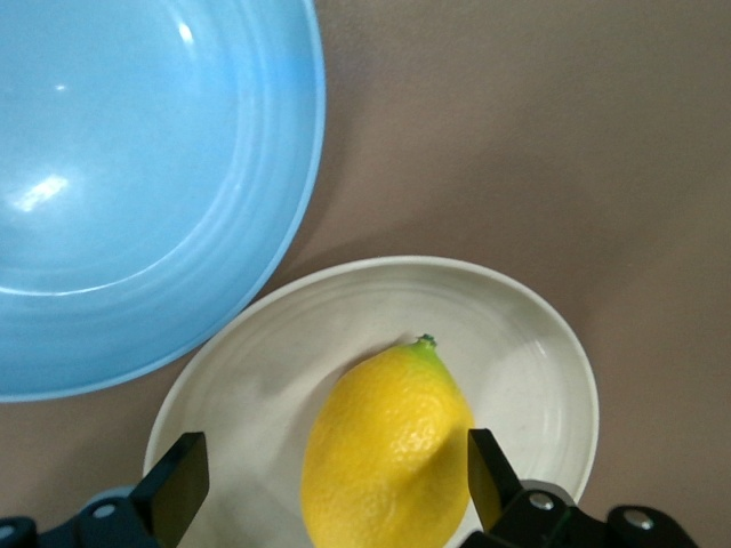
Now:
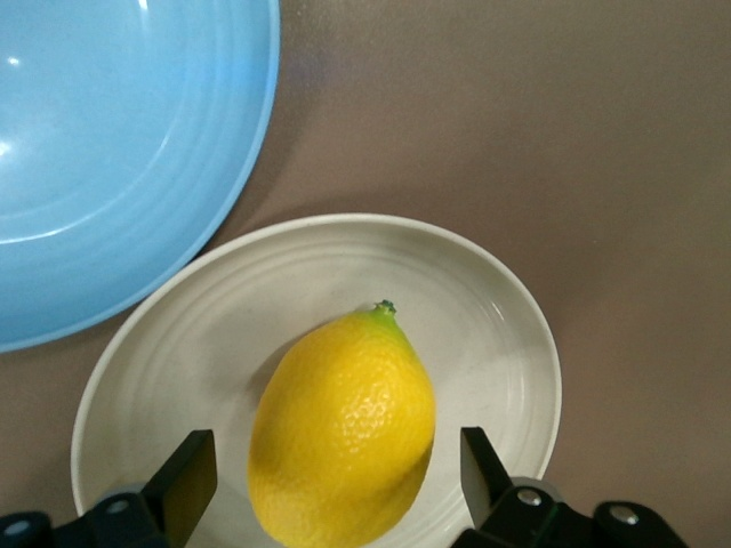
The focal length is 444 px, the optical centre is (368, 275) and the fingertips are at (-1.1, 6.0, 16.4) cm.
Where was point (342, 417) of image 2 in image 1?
[391, 451]
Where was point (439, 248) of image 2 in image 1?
[476, 281]
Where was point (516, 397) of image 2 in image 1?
[553, 418]
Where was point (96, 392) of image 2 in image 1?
[164, 424]
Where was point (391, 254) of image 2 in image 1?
[429, 287]
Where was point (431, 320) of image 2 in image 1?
[468, 346]
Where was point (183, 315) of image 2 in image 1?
[238, 351]
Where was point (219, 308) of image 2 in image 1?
[271, 343]
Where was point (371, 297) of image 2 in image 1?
[412, 326]
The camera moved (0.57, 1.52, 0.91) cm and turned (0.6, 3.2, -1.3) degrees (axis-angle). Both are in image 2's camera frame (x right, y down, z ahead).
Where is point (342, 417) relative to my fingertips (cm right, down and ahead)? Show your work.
Match in image 1: (391, 451)
Lens distortion: small
Corrected for the turn = (391, 451) rotated by (-0.6, -3.2, 1.3) degrees = (362, 456)
Shift in y = 456 - 417 = 39 px
Pixels from centre = 456 - 275 = 181 px
Depth = (focal length · move down - pixels from centre · move ahead) / shift = (444 · 1.52 - 181 · 0.91) / 39 = (674.88 - 164.71) / 39 = 510.17 / 39 = 13.1 cm
Right of the camera = (x - centre x) · depth / focal length = (342 - 368) · 13.1 / 444 = -0.8 cm
Down from the camera = (y - centre y) · depth / focal length = (417 - 275) · 13.1 / 444 = 4.2 cm
Offset = (right, down, depth) - fingertips = (-0.8, 4.2, 13.1) - (-1.1, 6.0, 16.4) = (0.3, -1.8, -3.3) cm
Would the fingertips close on that exact spot? no
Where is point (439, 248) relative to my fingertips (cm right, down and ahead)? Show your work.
Match in image 1: (476, 281)
Lens distortion: small
Corrected for the turn = (476, 281) rotated by (-0.6, -3.2, 1.3) degrees = (450, 288)
Shift in y = 288 - 248 = 40 px
Pixels from centre = 288 - 275 = 13 px
Depth = (focal length · move down - pixels from centre · move ahead) / shift = (444 · 1.52 - 13 · 0.91) / 40 = (674.88 - 11.83) / 40 = 663.05 / 40 = 16.6 cm
Right of the camera = (x - centre x) · depth / focal length = (439 - 368) · 16.6 / 444 = 2.7 cm
Down from the camera = (y - centre y) · depth / focal length = (248 - 275) · 16.6 / 444 = -1.0 cm
Offset = (right, down, depth) - fingertips = (2.7, -1.0, 16.6) - (-1.1, 6.0, 16.4) = (3.8, -7.0, 0.2) cm
Would the fingertips close on that exact spot? no
